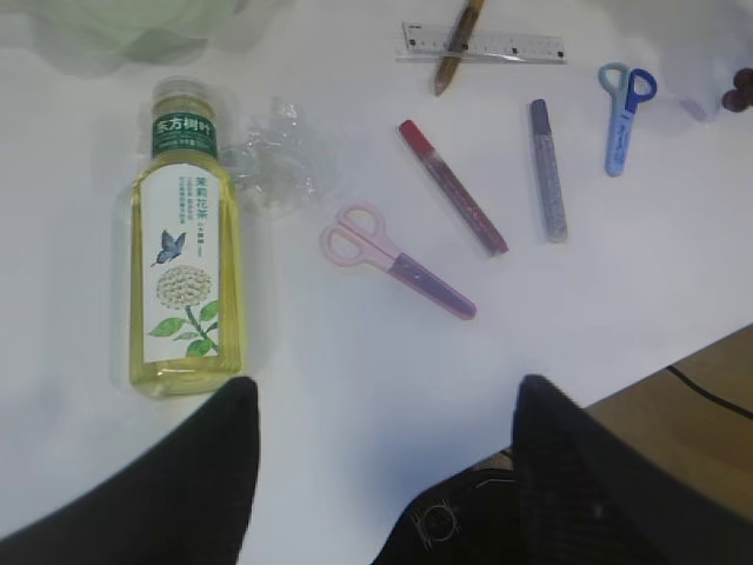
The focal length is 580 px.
> State the distance between the gripper fingertips and the bottle located at [190, 277]. Round it.
around 9 in
